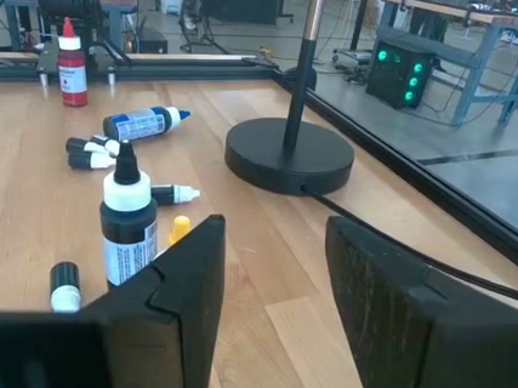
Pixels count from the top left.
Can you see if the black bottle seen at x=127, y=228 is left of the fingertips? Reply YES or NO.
YES
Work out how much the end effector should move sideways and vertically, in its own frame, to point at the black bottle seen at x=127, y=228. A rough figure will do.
It's 7 cm to the left and 6 cm down in the gripper's frame.
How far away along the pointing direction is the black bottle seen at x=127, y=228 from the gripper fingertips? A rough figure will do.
Looks like 11 cm.
